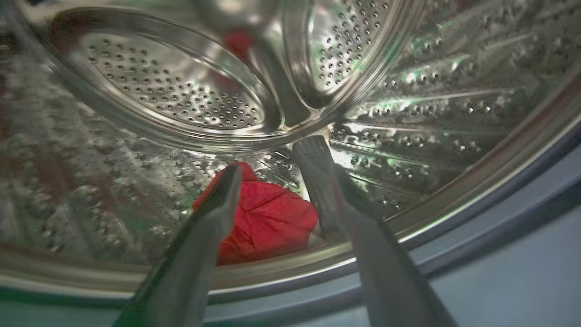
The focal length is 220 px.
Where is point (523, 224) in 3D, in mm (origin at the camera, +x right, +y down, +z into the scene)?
(143, 40, 129)

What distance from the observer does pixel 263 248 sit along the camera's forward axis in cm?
21.8

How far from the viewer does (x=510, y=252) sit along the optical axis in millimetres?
130

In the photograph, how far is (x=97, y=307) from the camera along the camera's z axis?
0.123 meters

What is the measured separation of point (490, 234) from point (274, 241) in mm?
170

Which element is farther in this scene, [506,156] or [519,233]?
[506,156]

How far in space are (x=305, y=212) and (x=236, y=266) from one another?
83mm

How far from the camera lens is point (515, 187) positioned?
0.471 feet

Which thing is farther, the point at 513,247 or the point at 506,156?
the point at 506,156

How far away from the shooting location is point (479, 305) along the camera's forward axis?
13.2cm

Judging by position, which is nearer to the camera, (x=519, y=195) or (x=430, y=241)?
(x=519, y=195)

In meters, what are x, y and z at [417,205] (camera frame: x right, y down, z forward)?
(0.121, 0.045, 0.210)

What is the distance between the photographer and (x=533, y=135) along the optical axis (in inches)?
5.96

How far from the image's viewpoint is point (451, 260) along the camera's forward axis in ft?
0.506

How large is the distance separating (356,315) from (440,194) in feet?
0.413

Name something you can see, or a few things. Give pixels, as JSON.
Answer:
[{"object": "shiny drum", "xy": [181, 100]}, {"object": "red cloth", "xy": [268, 217]}, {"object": "ridge", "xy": [312, 159]}]

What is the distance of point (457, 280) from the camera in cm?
14.6

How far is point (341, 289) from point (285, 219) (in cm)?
8.1
